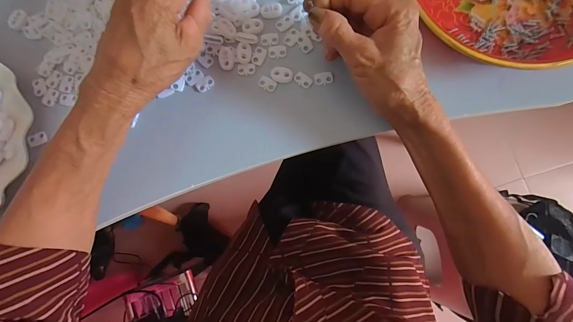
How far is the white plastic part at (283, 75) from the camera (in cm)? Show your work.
Edges: (270, 74), (293, 74)
Actual span ~ 2.3 cm
Span in the image = 293 - 270 = 23 px
Focal length ~ 280 px
Distance from the camera = focal length * actual span / span in the image = 280 * 2.3 / 23 = 28.0 cm
